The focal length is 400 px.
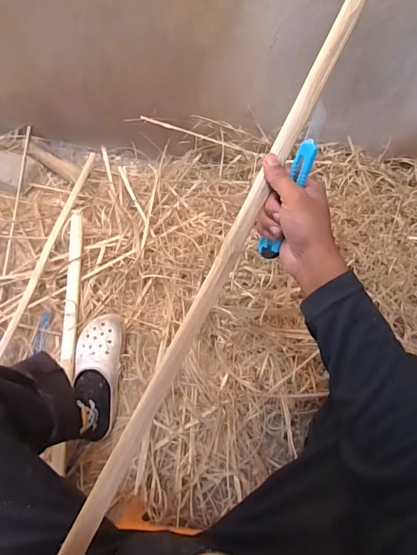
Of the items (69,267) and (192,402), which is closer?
(192,402)

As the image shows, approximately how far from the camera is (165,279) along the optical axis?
950mm

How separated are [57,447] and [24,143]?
0.893 meters

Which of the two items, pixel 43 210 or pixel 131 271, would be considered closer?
pixel 131 271

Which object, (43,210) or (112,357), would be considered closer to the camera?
(112,357)

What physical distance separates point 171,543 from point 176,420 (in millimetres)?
377

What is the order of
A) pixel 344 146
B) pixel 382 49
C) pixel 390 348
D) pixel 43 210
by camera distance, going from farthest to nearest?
pixel 43 210, pixel 344 146, pixel 382 49, pixel 390 348

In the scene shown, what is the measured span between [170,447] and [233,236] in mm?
568

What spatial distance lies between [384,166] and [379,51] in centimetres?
27.7

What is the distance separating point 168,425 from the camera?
0.834 meters

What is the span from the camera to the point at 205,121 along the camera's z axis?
0.959m

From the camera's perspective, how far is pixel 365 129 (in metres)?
0.881

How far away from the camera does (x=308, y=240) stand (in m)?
0.374

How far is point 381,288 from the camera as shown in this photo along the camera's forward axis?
0.842 metres

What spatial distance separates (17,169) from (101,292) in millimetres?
503

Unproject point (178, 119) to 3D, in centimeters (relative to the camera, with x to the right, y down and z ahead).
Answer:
(-7.6, -40.7, 99.7)

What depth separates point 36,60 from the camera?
38.69 inches

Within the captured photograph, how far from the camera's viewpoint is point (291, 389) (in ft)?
2.457

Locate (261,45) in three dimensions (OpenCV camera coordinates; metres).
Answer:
(0.109, -0.477, 0.785)

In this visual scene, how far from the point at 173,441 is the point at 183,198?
56.9 cm

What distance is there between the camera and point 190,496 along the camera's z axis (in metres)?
0.750

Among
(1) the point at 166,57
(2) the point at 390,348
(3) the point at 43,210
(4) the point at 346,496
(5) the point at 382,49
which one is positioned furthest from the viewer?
(3) the point at 43,210

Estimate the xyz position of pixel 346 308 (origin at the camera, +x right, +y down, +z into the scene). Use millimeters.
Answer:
(129, 28, 362)
